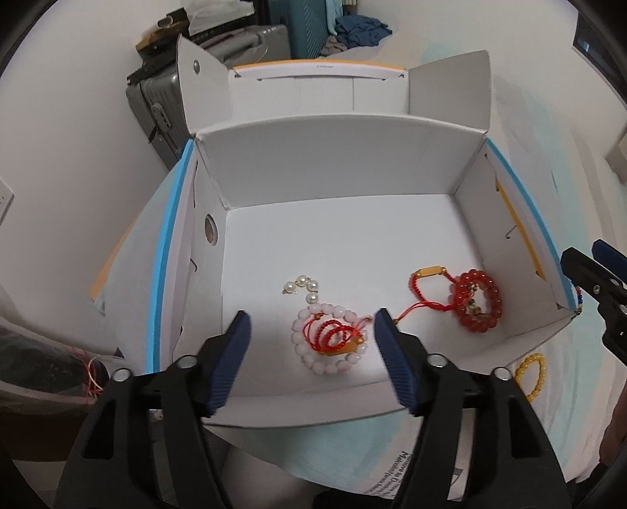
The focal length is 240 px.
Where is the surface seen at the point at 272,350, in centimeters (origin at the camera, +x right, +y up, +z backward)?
(-3.8, -9.2, -22.2)

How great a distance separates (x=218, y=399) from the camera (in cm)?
6.6

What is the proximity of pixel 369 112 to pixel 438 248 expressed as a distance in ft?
0.587

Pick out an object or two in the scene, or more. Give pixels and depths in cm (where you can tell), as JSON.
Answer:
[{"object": "red cord bracelet", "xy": [333, 335]}, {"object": "white box", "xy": [337, 172], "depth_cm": 26.4}, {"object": "pink bead bracelet", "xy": [314, 354]}]

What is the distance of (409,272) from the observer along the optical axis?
257mm

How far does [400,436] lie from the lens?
0.594ft

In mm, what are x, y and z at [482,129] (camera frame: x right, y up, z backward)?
(213, 158, -211)

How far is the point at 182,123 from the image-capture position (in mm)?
430

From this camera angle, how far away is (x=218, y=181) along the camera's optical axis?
0.821 feet

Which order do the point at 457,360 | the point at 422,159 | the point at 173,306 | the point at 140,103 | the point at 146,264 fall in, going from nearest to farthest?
1. the point at 173,306
2. the point at 457,360
3. the point at 422,159
4. the point at 146,264
5. the point at 140,103

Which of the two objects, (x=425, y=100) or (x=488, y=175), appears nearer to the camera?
(x=488, y=175)

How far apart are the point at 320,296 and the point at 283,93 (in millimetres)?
358

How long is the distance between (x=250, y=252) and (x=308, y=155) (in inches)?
4.94

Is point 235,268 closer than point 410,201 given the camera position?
Yes

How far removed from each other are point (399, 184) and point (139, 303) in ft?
1.260

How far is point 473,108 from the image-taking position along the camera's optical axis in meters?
0.218

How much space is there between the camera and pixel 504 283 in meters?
0.221

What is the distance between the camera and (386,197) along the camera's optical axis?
305 mm
